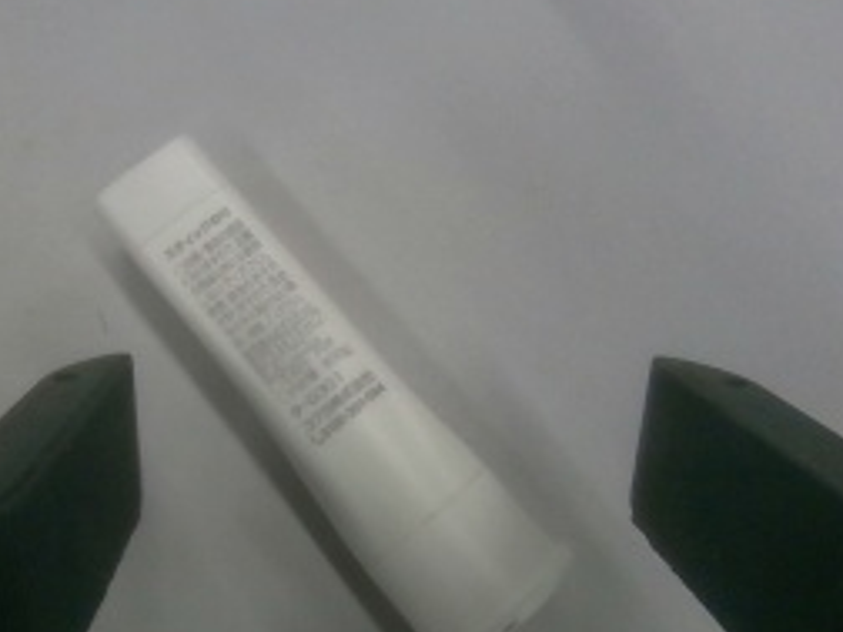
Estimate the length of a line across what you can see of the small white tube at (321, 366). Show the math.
Physical size ≈ 8.8 cm
Endpoints: (162, 147), (513, 628)
Size in pixels = √((513 − 162)² + (628 − 147)²) = 595 px
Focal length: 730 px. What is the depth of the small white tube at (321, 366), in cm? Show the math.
Distance from the camera = focal length × physical size ÷ size in pixels = 730 × 8.8 ÷ 595 = 10.8 cm
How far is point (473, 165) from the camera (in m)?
0.137
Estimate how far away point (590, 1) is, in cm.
14.5
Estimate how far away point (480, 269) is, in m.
0.133
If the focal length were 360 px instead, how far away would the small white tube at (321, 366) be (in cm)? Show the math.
Distance from the camera = focal length × physical size ÷ size in pixels = 360 × 8.8 ÷ 595 = 5.3 cm
